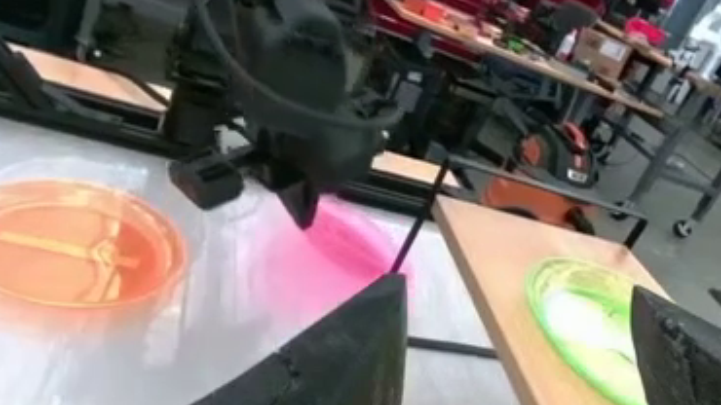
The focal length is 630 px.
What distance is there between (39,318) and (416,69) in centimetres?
246.0

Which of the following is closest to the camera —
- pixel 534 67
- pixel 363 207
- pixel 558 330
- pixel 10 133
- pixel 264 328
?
pixel 558 330

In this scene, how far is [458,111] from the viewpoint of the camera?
294.7cm

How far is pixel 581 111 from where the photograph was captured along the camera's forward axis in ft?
11.265

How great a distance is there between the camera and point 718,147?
4.437 metres

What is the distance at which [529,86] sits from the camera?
11.411 ft

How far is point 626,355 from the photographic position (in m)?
0.361

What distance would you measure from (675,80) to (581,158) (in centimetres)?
148.7

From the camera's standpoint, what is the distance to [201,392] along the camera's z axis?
0.430 m

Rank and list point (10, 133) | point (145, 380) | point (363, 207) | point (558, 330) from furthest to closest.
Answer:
1. point (363, 207)
2. point (10, 133)
3. point (145, 380)
4. point (558, 330)

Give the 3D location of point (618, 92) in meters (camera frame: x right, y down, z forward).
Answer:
(1.400, -0.596, 3.226)

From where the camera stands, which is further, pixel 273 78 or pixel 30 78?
pixel 30 78

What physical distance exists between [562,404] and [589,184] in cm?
221.2

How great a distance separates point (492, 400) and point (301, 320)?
0.173m

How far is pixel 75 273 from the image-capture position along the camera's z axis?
480 millimetres

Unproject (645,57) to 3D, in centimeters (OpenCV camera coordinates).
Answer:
(164.1, -83.5, 339.2)

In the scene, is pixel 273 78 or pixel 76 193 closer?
pixel 273 78

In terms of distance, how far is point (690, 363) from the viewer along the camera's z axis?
3.04 inches

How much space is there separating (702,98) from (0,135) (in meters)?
3.439

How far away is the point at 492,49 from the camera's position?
2.891 m

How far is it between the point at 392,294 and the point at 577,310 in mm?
331

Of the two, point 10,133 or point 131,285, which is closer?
point 131,285

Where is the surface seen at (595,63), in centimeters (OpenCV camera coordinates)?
(130.9, -77.6, 332.9)
